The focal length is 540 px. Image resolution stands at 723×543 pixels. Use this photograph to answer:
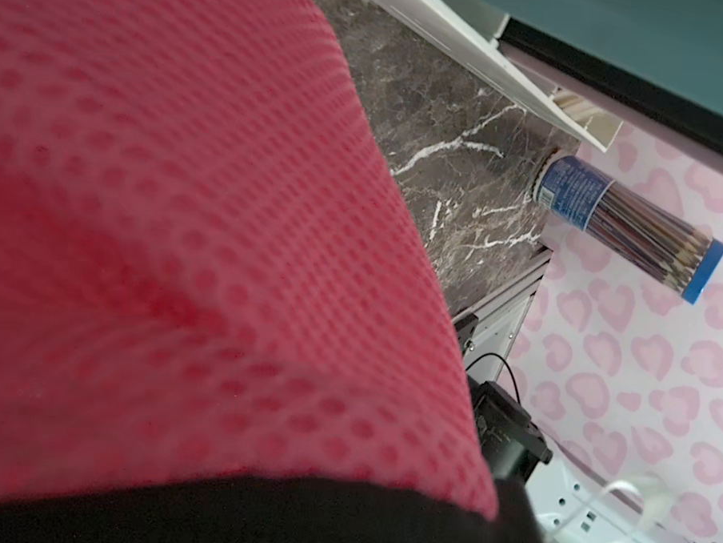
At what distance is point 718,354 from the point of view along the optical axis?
66.2cm

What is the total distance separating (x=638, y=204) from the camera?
51.5 centimetres

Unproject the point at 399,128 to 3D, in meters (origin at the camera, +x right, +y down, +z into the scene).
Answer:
(0.025, -0.085, 0.337)

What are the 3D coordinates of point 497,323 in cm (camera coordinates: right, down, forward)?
(19.2, 6.8, 74.0)

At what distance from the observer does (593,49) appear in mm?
107

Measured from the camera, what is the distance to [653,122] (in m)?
0.172

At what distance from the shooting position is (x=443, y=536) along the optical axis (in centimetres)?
7.7

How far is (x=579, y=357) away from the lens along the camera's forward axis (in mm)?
809

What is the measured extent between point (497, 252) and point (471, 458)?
53.2 cm

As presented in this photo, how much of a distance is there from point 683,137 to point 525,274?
1.918 feet

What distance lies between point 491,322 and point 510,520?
2.137 feet

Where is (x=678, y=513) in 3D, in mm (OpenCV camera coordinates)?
(472, 340, 759)

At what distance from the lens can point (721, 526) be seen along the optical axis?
71.8 cm

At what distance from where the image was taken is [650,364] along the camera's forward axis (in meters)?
0.732

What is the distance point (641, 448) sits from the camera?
2.541 feet

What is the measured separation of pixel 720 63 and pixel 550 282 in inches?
30.07
